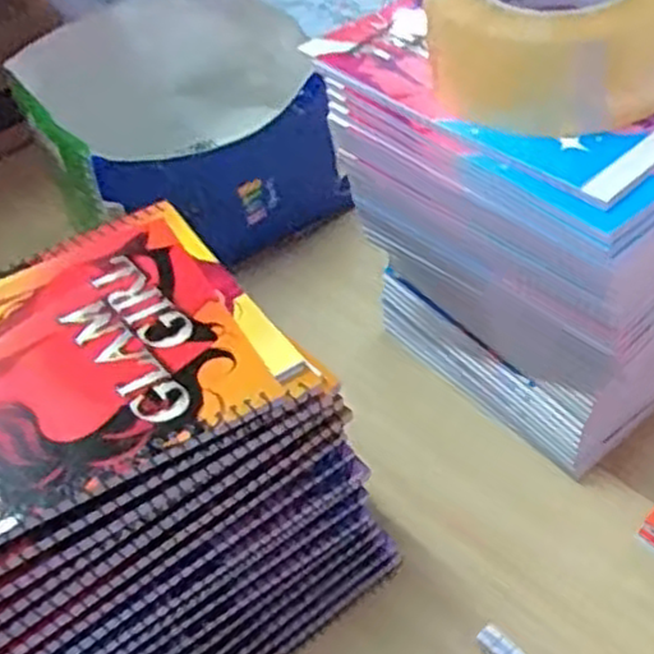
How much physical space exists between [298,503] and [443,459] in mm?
137

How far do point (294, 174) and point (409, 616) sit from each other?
37.0 centimetres

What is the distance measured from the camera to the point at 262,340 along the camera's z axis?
391mm

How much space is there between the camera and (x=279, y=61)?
0.849 meters

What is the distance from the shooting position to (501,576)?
47.6cm

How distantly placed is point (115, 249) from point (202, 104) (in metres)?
0.438

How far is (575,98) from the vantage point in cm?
39.5

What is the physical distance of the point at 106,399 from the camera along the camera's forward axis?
36.2 centimetres

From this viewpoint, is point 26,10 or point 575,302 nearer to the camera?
point 575,302

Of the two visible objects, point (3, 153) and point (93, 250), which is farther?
point (3, 153)

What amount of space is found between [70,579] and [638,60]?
342mm

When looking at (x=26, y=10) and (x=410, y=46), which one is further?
(x=26, y=10)

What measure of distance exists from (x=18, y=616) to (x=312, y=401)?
5.62 inches

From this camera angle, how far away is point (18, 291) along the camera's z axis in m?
0.423

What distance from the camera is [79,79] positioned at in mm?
772

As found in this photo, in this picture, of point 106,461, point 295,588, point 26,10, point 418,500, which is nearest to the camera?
point 106,461

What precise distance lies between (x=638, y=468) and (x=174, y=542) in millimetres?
305

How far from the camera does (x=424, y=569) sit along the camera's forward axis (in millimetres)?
484

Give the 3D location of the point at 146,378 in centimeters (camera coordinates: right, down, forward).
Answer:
(-7.5, 2.3, 37.1)

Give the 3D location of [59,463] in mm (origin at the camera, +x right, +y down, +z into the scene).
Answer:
(-101, 54, 342)

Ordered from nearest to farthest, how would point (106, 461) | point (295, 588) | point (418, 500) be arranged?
point (106, 461) < point (295, 588) < point (418, 500)

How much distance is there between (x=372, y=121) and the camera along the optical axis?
0.463m

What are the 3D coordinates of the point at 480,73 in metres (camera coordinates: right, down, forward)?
(0.077, -0.124, 0.409)
